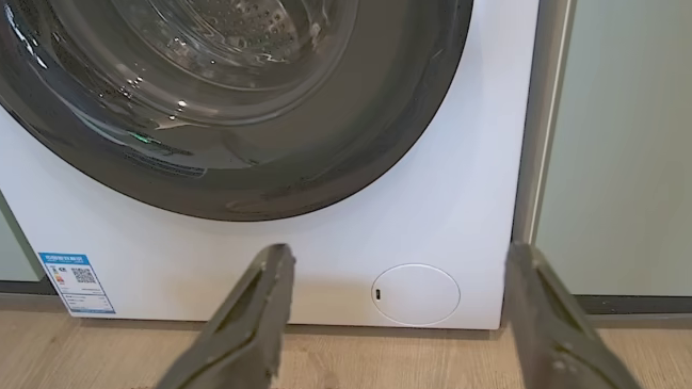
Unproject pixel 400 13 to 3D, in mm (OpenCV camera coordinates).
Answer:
(46, -155, 444)

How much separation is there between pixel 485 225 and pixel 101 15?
18.14 inches

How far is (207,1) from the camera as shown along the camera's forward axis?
1.684 ft

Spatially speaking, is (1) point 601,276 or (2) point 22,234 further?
(2) point 22,234

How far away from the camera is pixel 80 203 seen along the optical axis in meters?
0.66

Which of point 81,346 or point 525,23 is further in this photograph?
point 81,346

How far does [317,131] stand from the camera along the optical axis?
52.6 centimetres

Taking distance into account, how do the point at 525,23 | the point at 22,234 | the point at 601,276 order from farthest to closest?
1. the point at 22,234
2. the point at 601,276
3. the point at 525,23

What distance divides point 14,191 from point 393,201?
456 mm

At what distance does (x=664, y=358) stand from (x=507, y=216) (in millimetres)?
321

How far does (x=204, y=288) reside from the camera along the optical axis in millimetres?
717

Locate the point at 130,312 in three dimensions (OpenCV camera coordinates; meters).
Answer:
(-0.300, 0.165, 0.768)

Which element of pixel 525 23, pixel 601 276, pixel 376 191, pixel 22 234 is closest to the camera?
pixel 525 23

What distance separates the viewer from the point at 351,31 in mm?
476

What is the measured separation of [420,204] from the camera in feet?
1.94

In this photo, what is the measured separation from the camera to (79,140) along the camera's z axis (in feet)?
1.87

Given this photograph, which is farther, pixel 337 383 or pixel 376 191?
pixel 337 383

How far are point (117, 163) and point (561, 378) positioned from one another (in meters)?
0.57

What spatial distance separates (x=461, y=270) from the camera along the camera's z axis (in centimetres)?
64.5

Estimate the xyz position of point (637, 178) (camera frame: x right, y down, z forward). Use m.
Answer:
(0.323, -0.017, 0.560)

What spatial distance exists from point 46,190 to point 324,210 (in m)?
0.33

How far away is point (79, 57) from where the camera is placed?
546mm

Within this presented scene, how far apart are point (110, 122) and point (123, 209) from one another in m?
0.13
